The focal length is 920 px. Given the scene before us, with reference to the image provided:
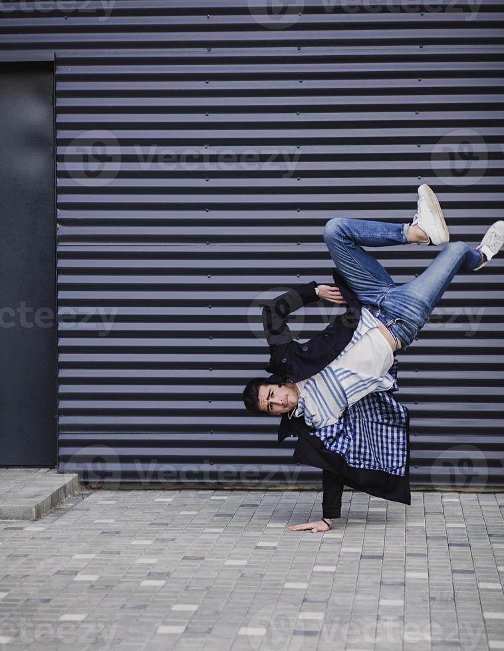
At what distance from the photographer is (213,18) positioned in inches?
283

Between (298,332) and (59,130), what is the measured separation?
2449 millimetres

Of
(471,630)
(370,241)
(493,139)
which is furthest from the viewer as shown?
(493,139)

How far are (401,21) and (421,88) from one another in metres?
0.53

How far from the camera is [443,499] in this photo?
694 centimetres

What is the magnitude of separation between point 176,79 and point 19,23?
1320 mm

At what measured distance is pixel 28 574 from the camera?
5.15 meters

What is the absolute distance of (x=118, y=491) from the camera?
728 cm

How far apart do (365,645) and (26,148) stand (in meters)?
5.03

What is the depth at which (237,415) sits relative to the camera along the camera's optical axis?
7238mm

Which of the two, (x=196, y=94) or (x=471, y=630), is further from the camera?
(x=196, y=94)

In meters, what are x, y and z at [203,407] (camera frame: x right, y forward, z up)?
(-0.38, 7.25, -0.64)

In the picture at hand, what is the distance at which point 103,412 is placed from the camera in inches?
287

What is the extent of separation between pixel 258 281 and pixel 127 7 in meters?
2.37

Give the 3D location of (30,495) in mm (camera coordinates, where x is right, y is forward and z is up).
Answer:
(-1596, 6652, -1223)

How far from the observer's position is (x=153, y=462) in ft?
23.9

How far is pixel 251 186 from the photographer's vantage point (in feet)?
23.6

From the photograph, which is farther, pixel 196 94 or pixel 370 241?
pixel 196 94

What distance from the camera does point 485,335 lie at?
7.12 meters

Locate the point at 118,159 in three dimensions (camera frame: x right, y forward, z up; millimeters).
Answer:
(-1043, 7234, 1304)

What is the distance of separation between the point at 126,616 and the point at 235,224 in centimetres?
357

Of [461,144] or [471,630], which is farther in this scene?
[461,144]

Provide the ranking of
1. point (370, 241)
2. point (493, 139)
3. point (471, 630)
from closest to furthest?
1. point (471, 630)
2. point (370, 241)
3. point (493, 139)
